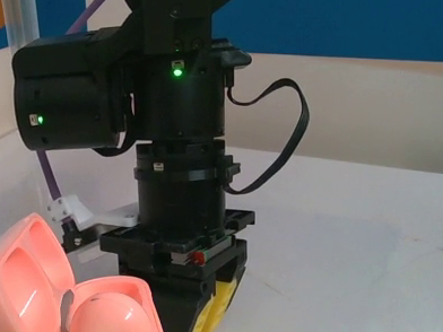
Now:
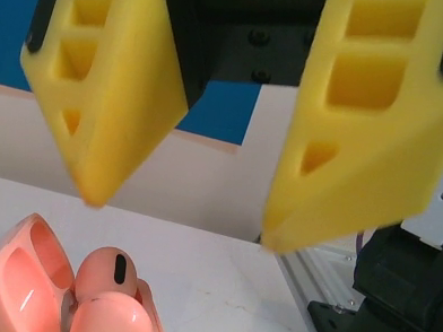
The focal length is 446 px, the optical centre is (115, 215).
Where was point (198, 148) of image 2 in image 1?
[396, 75]
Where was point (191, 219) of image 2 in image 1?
[393, 159]
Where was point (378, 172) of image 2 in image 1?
out of view
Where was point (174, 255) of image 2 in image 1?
[372, 201]
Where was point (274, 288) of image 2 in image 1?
out of view
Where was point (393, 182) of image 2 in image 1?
out of view
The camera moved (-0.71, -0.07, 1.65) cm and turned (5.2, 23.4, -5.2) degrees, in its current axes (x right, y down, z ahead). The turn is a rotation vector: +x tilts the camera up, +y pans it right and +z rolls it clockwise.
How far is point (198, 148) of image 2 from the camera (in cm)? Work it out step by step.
Same point in image 1: (396, 75)
Lens distortion: small
Corrected for the turn = (396, 75) rotated by (-5.2, -23.4, 5.2) degrees = (189, 150)
Shift in x = 189 - 198 = -9 px, too small to triangulate
Depth ≈ 68.7 cm
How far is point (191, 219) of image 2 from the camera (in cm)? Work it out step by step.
Same point in image 1: (393, 159)
Lens distortion: small
Corrected for the turn = (393, 159) rotated by (-5.2, -23.4, 5.2) degrees = (183, 219)
Shift in x = 183 - 191 = -8 px, too small to triangulate
Depth ≈ 73.1 cm
